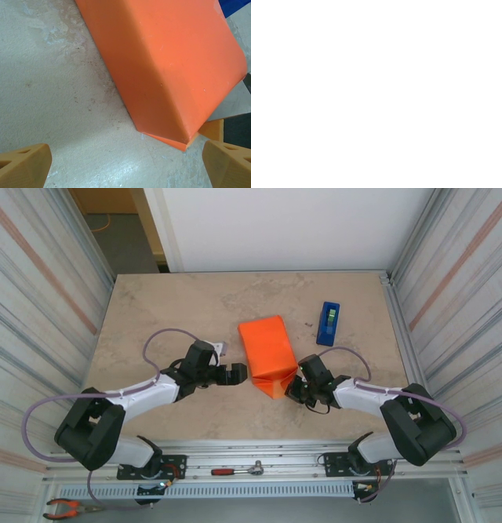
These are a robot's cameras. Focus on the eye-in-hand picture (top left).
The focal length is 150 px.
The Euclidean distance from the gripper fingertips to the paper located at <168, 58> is 7.7 cm.
